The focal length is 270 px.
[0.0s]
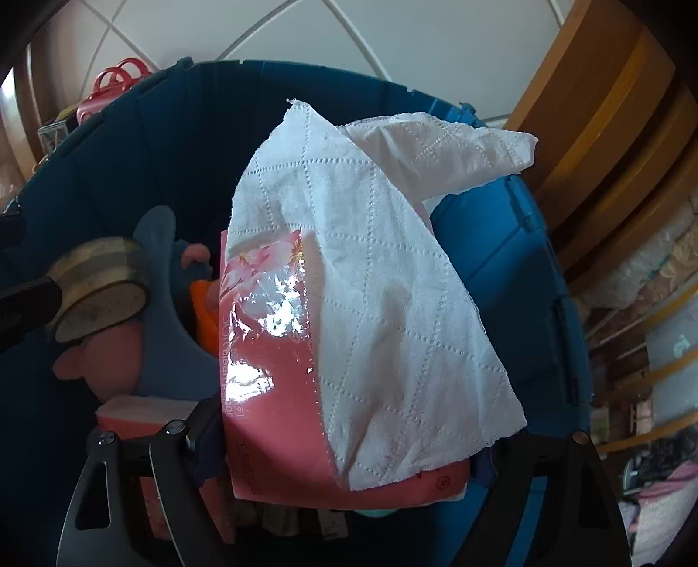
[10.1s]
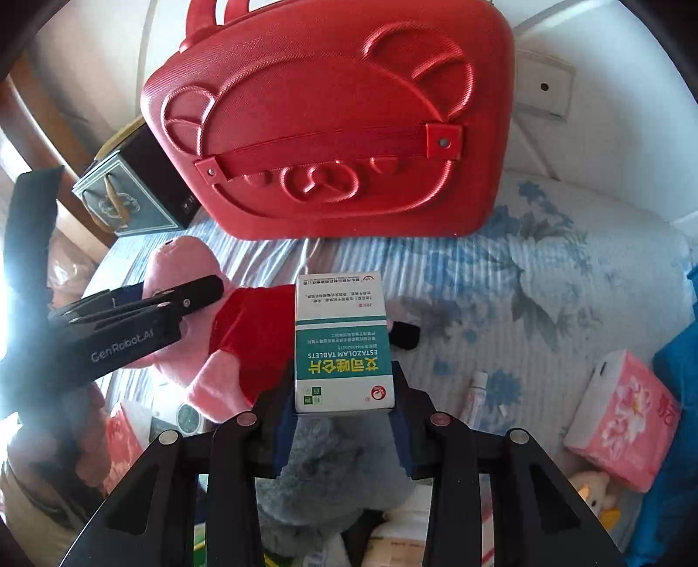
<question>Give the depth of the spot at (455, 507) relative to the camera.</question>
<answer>about 0.041 m</answer>
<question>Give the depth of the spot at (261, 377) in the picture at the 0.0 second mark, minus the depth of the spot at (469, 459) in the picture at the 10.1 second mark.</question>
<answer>0.022 m</answer>
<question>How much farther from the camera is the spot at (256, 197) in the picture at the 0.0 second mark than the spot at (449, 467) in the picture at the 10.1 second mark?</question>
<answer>0.032 m</answer>
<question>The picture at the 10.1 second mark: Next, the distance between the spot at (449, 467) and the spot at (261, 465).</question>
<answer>about 0.049 m</answer>
